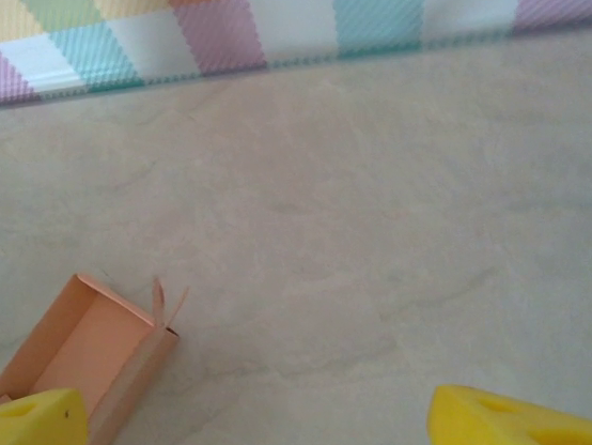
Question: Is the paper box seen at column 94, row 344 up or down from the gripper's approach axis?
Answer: down

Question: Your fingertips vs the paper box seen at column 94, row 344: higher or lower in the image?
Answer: lower

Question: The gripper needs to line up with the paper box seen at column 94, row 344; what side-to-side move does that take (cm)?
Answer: 14.7 cm left

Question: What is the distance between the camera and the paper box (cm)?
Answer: 39.0 cm

